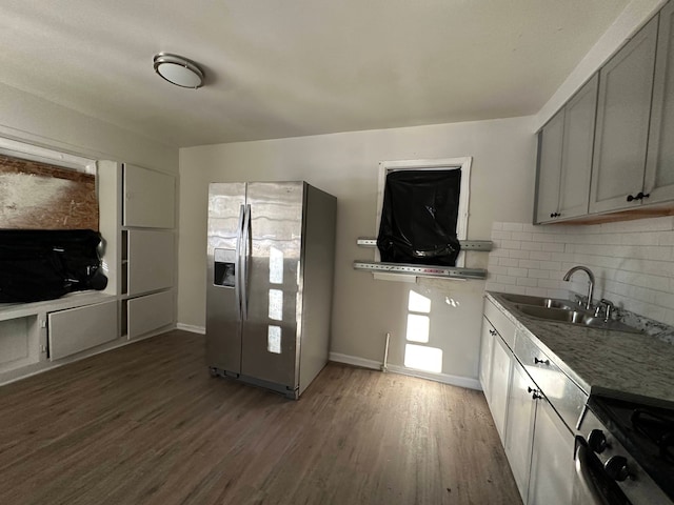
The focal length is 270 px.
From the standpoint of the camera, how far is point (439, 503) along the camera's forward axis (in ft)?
4.75

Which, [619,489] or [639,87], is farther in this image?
[639,87]

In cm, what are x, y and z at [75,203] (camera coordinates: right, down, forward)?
(-269, -50, 274)

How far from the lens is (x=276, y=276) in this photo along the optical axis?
90.0 inches

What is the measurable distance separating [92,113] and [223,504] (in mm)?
3616

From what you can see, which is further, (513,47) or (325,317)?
(325,317)

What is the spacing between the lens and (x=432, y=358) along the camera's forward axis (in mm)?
2715

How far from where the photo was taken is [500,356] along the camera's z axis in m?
1.90

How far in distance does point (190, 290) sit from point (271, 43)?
128 inches

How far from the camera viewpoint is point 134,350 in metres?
3.06

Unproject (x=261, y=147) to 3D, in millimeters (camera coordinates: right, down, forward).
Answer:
(-939, -1307, 3332)

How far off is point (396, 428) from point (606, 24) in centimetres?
275

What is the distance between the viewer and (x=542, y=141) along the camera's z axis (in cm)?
229

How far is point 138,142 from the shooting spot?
3.24 m

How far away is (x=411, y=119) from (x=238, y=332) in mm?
2589

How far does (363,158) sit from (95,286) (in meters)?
3.31

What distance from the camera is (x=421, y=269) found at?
2.66m

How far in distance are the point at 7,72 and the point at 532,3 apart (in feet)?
11.7

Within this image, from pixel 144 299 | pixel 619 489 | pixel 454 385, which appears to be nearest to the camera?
pixel 619 489

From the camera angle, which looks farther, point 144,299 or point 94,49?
point 144,299

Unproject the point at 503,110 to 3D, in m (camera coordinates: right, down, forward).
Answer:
(1.46, -1.24, 2.34)

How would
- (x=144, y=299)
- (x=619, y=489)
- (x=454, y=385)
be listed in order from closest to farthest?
(x=619, y=489) → (x=454, y=385) → (x=144, y=299)

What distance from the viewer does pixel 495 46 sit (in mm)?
1583
